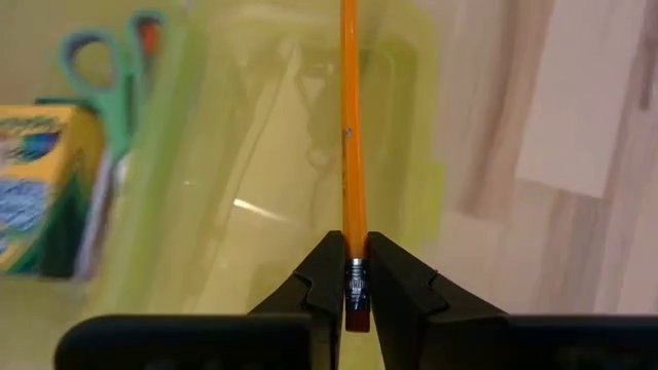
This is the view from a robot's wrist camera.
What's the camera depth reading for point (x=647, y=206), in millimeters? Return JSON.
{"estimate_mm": 160}
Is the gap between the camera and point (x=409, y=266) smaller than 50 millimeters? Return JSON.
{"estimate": false}
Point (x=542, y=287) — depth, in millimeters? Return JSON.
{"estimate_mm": 161}
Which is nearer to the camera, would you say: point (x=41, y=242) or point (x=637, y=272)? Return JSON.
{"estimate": "point (x=637, y=272)"}
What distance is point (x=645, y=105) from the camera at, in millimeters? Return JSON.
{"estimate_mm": 170}
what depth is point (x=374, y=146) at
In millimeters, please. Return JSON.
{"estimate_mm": 188}
